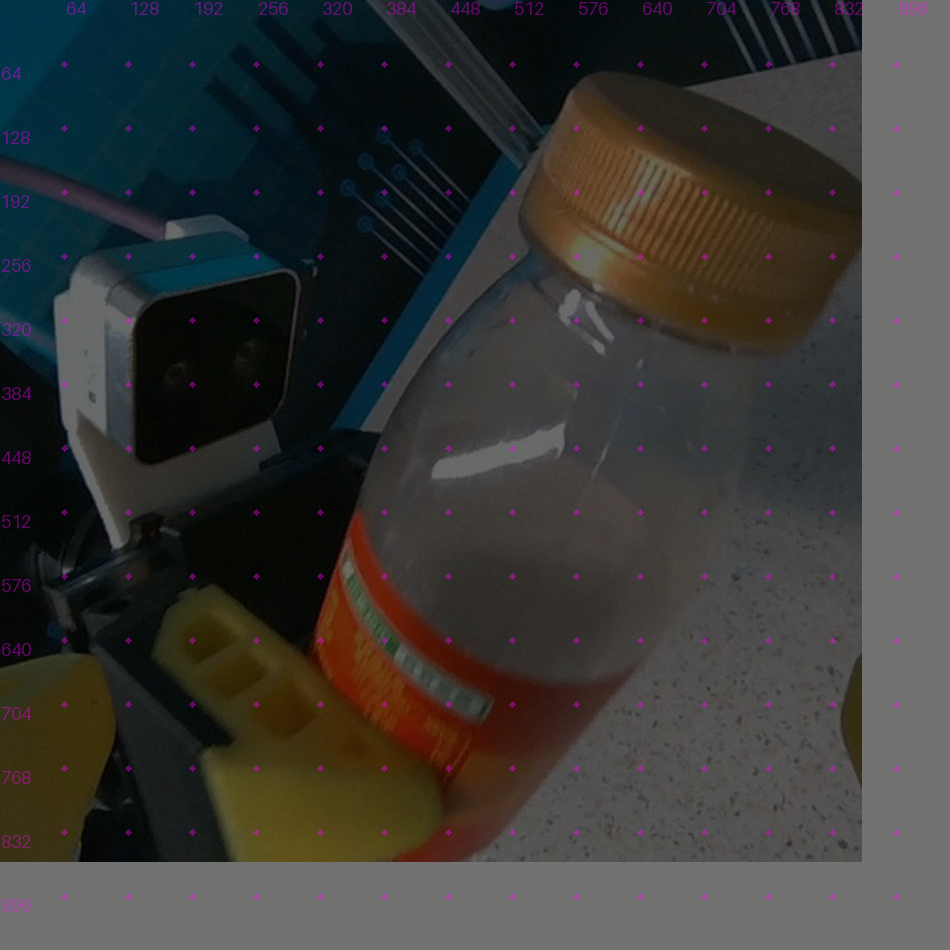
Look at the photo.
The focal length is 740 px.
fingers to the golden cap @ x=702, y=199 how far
6.3 cm
